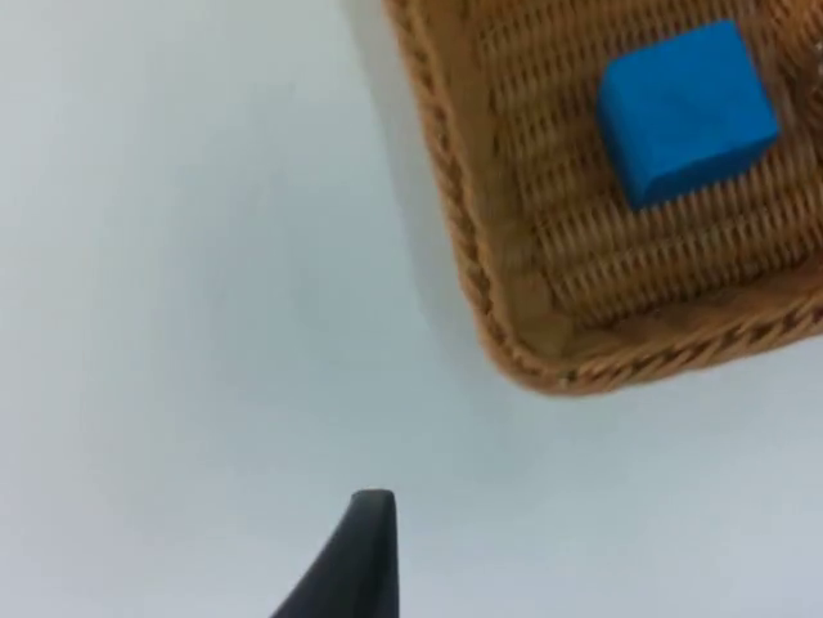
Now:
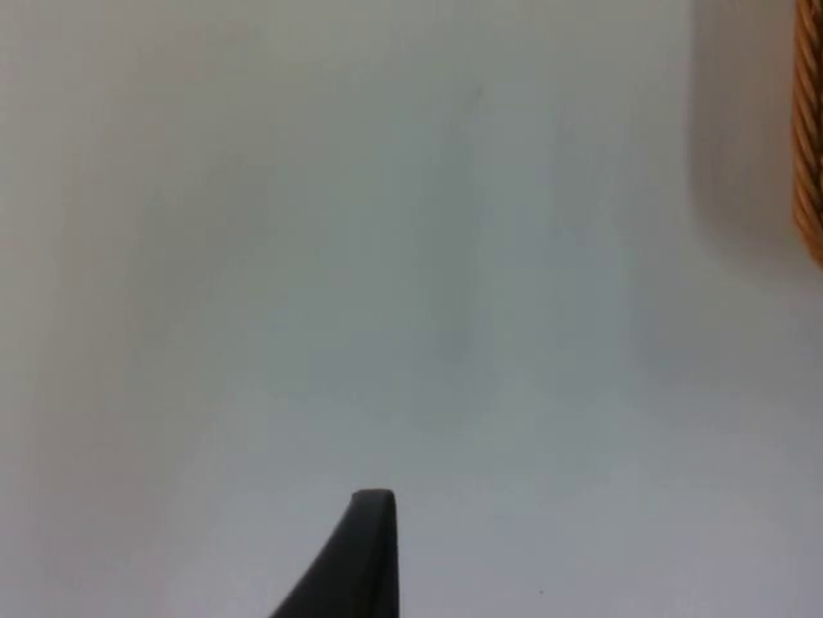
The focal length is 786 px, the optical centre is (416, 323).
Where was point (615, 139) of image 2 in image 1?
[350, 290]
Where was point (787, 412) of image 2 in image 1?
[576, 495]
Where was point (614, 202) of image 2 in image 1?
[365, 347]
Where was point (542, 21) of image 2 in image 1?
[257, 205]
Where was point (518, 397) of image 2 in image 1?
hidden
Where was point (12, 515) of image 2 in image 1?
out of view
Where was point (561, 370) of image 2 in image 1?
hidden
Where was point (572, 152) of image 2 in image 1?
[316, 313]
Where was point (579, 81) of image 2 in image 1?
[304, 248]
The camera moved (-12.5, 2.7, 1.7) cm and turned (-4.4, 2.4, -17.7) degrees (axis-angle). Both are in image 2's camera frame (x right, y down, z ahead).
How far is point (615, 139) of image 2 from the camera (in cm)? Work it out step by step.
Match in image 1: (350, 290)
Lens distortion: small
With the camera's turn undone = (350, 290) rotated by (4.4, -2.4, 17.7) degrees = (339, 206)
Parallax in x = 339 - 615 = -276 px
Pixels from centre = 339 - 416 = -77 px
Depth = (focal length * move right - pixels from centre * move ahead) / parallax = (786 * (-12.5) - (-77) * 1.7) / (-276) = (-9825 - (-130.9)) / (-276) = -9694.1 / (-276) = 35.1 cm
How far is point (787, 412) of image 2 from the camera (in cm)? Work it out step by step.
Match in image 1: (576, 495)
Lens distortion: small
With the camera's turn undone = (576, 495) rotated by (4.4, -2.4, 17.7) degrees = (491, 467)
Parallax in x = 491 - 787 = -296 px
Pixels from centre = 491 - 416 = 75 px
Depth = (focal length * move right - pixels from centre * move ahead) / parallax = (786 * (-12.5) - 75 * 1.7) / (-296) = (-9825 - 127.5) / (-296) = -9952.5 / (-296) = 33.6 cm
